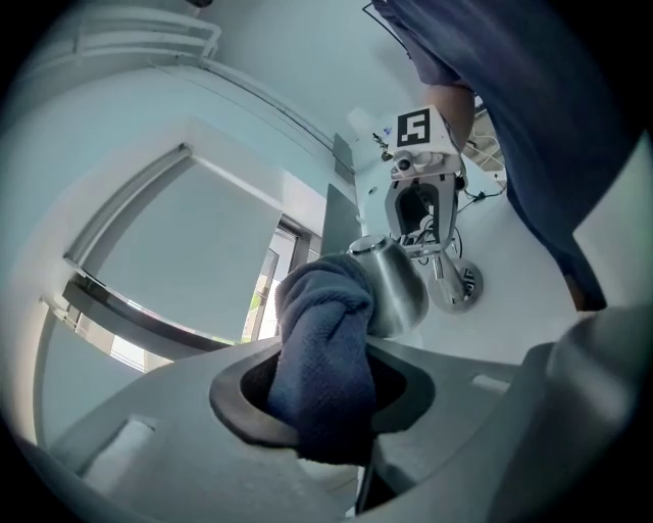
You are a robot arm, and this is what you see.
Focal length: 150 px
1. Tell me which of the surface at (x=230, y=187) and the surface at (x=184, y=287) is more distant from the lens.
surface at (x=230, y=187)
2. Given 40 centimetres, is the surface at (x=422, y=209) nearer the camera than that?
Yes.
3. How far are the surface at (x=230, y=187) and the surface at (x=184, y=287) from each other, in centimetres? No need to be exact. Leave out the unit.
53
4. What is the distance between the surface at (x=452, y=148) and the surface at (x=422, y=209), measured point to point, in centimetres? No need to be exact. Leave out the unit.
11
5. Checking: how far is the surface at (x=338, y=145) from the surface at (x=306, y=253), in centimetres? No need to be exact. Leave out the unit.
107
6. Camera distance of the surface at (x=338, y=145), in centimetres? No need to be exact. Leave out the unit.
122
